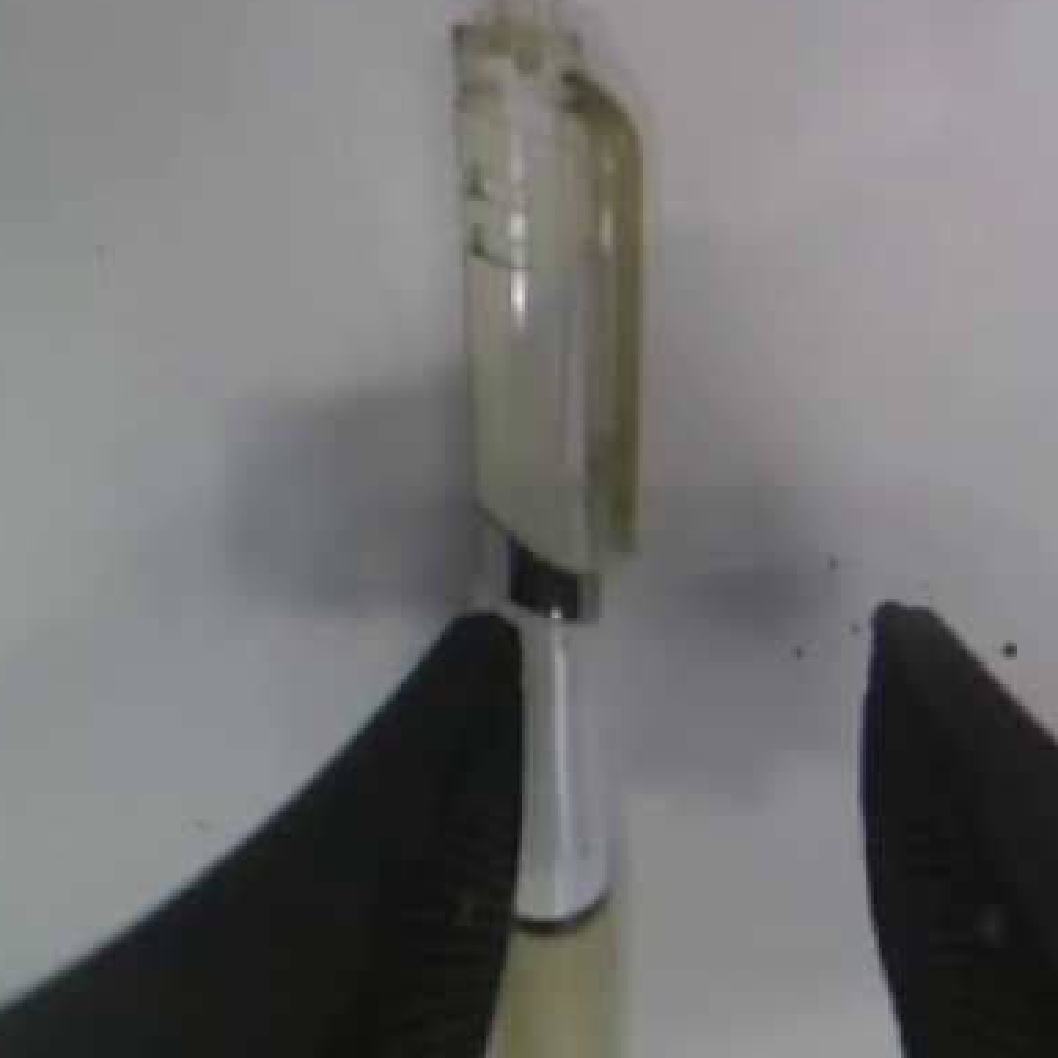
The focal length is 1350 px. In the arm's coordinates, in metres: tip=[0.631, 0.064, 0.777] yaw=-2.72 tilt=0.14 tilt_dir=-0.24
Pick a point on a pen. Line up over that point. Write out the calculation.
Pen: pixel (553, 427)
Going straight down, the gripper lands at: (702, 646)
Error right in the picture ≈ -0.013 m
Error up in the picture ≈ 0.025 m
Picture right, in the arm's axes = (cos(yaw), sin(yaw)) = (cos(-2.72), sin(-2.72)) = (-0.912, -0.409)
Picture up, in the arm's axes = (-sin(yaw), cos(yaw)) = (0.409, -0.912)
Move = error right · picture right + error up · picture up = -0.013 · (-0.912, -0.409) + 0.025 · (0.409, -0.912) = (0.022, -0.017) m
Target = tip + move = (0.631, 0.064) + (0.022, -0.017) = (0.653, 0.047) m
Length of the move = √(0.022² + (-0.017)²) = 0.028 m
Lined up to begin with (within 0.02 m)? 0.028 ≥ 0.02, so no
